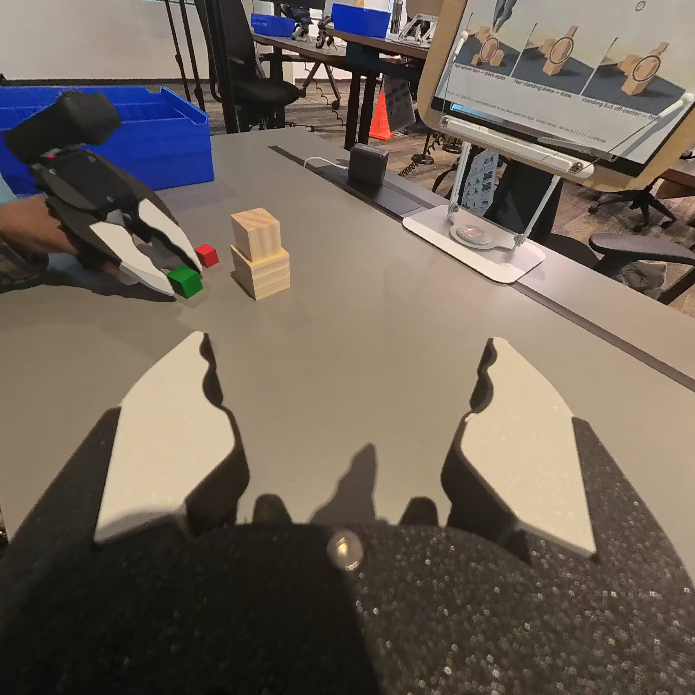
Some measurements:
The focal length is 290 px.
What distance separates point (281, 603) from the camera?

Approximately 1.7 inches.

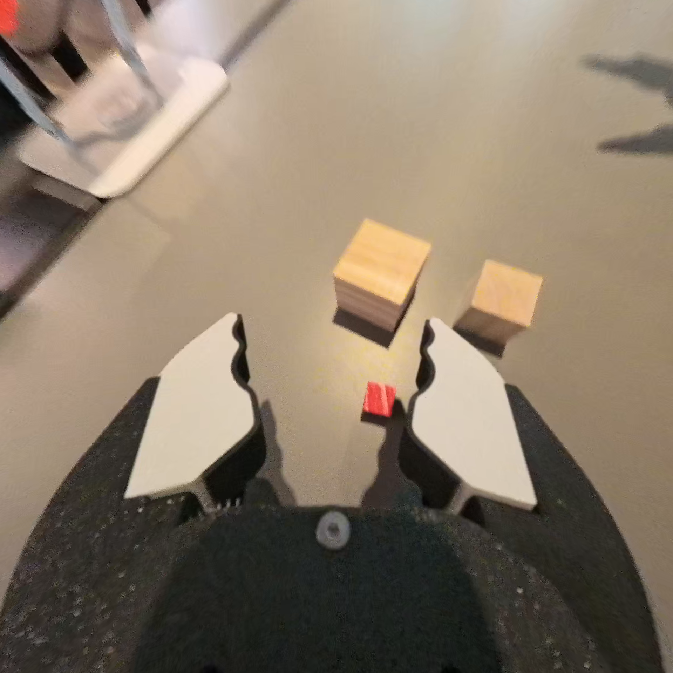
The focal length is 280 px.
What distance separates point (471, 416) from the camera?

Approximately 3.0 inches.

